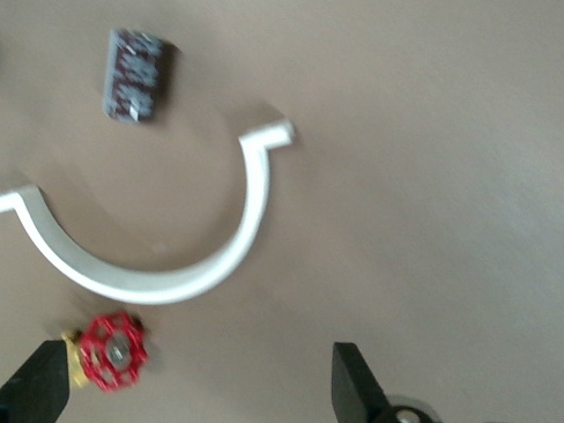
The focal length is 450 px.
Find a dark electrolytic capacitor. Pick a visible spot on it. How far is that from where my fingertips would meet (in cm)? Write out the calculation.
Where the fingertips would meet: pixel (199, 366), depth ≈ 16.4 cm
Dark electrolytic capacitor: pixel (135, 52), depth ≈ 23.7 cm
Ahead = object depth - fingertip depth = 23.7 - 16.4 = 7.3 cm
Right of the fingertips ≈ -3.8 cm
Down from the fingertips ≈ -13.9 cm
Total distance = √(ahead² + right² + down²) = √(7.3² + (-3.8)² + (-13.9)²) = 16.2 cm
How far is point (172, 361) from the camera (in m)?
0.335
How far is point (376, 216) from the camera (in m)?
0.270
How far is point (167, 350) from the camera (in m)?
0.332
